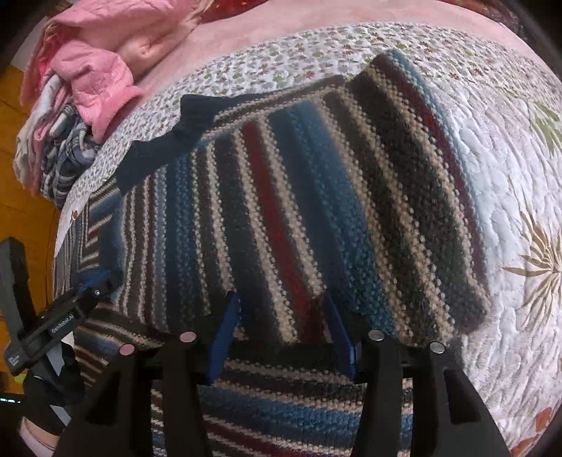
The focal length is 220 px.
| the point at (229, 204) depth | 13.9 centimetres |
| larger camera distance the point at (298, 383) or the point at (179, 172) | The point at (179, 172) |
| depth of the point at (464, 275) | 7.0 centimetres |
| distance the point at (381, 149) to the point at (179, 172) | 15.3 centimetres |
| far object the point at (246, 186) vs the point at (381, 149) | The point at (246, 186) |
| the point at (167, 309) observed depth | 13.7 centimetres |
